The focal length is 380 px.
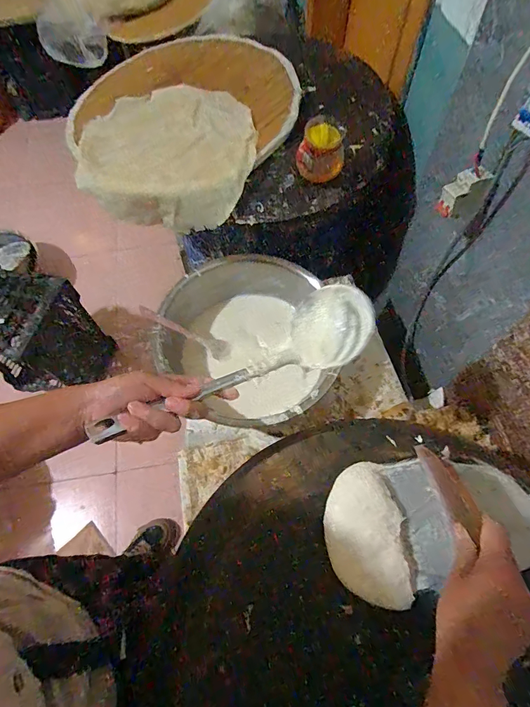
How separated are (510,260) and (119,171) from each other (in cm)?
80.4

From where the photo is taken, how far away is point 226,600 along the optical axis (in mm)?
455

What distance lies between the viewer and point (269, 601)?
446mm

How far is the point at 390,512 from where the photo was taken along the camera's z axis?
0.457m

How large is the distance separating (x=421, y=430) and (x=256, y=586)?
0.960 ft

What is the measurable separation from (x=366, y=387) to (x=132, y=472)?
87.9cm

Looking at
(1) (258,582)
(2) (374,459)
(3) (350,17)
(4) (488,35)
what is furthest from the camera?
(3) (350,17)

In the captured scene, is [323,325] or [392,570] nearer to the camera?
[392,570]

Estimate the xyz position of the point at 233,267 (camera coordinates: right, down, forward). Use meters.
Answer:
(-0.073, -0.200, 0.881)

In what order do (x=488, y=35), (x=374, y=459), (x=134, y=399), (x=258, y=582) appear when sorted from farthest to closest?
(x=488, y=35), (x=374, y=459), (x=258, y=582), (x=134, y=399)

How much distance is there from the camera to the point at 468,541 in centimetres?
39.1

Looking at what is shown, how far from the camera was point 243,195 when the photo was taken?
0.818 m

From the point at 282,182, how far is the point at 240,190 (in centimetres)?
9.1

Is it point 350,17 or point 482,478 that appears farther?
point 350,17

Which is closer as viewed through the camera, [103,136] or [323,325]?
[323,325]

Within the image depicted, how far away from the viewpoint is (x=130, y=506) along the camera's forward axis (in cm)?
127.6

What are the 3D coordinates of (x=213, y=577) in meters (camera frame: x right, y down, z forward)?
(-0.064, 0.278, 0.472)

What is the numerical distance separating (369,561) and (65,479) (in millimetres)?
1173

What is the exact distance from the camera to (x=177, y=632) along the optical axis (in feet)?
1.450

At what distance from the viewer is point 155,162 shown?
82.7 centimetres

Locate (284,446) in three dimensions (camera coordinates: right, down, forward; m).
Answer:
(0.026, 0.127, 0.522)

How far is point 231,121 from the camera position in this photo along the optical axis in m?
0.839

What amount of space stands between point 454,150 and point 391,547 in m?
0.719
